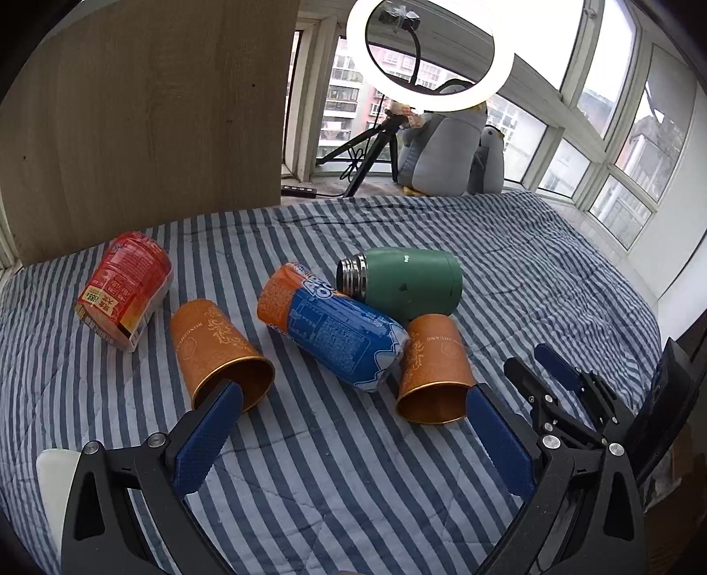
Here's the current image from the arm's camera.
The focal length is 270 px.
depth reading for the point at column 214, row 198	36.8 cm
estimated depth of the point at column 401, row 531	15.6 cm
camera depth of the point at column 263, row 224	36.6 cm
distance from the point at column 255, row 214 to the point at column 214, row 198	8.0 cm
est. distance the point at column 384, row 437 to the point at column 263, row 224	31.6 cm
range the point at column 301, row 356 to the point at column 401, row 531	18.3 cm
